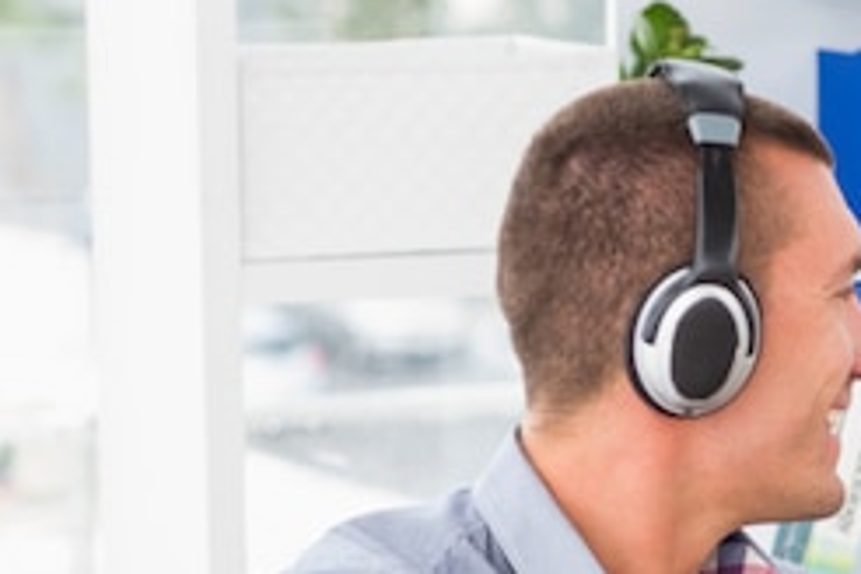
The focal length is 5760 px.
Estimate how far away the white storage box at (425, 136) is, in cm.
459.8
